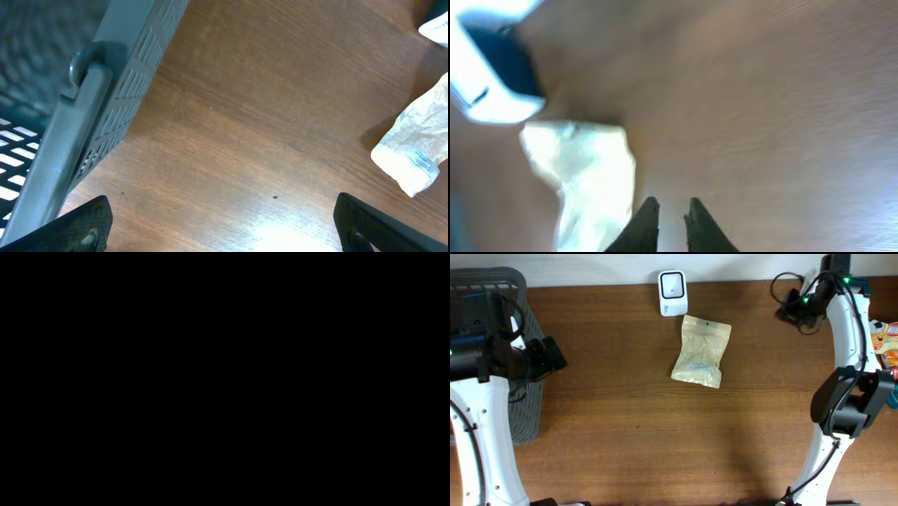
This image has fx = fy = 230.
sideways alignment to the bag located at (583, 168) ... Left by 0.120 m.
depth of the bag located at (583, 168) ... 0.304 m.
